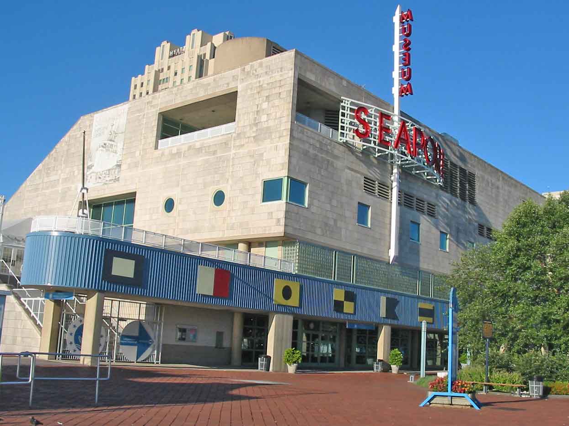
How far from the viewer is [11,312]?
108 feet

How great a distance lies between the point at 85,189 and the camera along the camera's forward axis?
36177 millimetres

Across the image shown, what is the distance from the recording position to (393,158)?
142 feet

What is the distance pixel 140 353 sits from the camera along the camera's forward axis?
31575 millimetres

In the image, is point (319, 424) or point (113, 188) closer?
point (319, 424)

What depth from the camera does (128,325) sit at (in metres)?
31.4

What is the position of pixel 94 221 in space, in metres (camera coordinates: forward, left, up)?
(27.57, 8.13, -0.35)

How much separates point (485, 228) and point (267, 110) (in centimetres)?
2616

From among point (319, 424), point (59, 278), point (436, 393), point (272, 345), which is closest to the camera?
point (319, 424)

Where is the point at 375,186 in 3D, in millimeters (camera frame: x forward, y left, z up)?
(42196, -6032, 1724)

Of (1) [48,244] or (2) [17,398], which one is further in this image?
(1) [48,244]

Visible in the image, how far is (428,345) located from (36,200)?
3336 cm

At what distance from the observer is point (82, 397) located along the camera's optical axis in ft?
51.8

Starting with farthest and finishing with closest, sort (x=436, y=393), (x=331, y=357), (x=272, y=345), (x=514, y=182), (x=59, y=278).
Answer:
(x=514, y=182), (x=331, y=357), (x=272, y=345), (x=59, y=278), (x=436, y=393)

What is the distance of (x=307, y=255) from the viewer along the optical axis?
36793 millimetres

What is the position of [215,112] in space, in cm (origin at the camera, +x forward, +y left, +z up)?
(4530, 489, 710)

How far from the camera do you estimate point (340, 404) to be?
17597mm

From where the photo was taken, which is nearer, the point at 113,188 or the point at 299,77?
the point at 299,77

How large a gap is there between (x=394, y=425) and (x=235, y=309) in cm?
2131

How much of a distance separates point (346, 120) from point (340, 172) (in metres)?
3.46

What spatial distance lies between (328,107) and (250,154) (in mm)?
8226

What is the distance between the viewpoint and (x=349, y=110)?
1621 inches

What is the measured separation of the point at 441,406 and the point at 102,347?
16.8 metres
